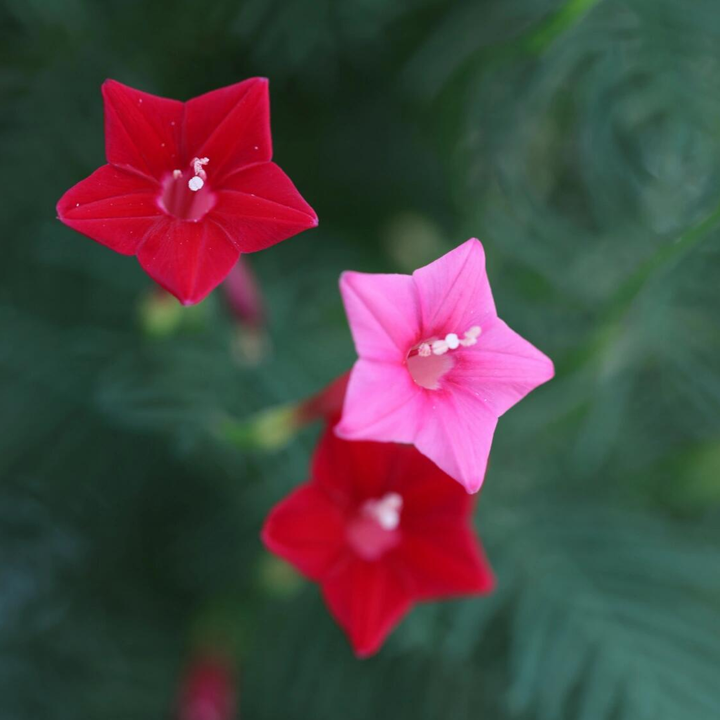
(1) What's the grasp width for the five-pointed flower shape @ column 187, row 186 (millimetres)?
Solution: 18 millimetres
